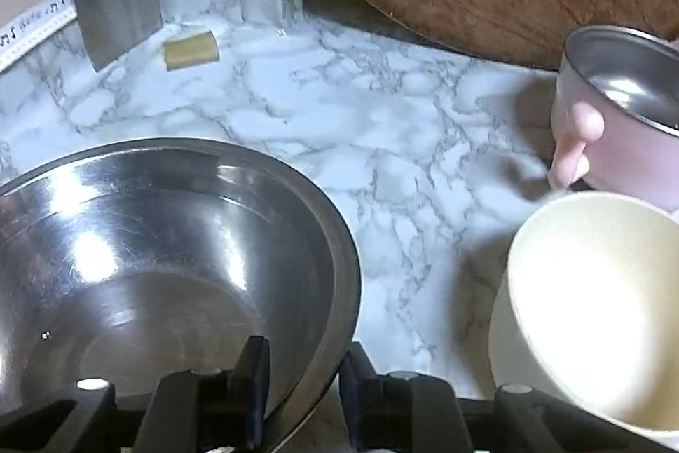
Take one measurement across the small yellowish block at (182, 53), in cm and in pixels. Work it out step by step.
Physical span ≈ 4.7 cm
Edges: (163, 58), (218, 44)
Span in pixels = √((218 - 163)² + (58 - 44)²) = 57 px
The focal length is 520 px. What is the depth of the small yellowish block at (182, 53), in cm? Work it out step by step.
Depth = focal length × physical span / span in pixels = 520 × 4.7 / 57 = 42.9 cm
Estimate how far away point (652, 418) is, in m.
0.182
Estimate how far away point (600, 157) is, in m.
0.256
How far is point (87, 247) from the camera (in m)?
0.220
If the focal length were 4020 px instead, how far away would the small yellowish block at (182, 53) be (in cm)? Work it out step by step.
Depth = focal length × physical span / span in pixels = 4020 × 4.7 / 57 = 331.5 cm
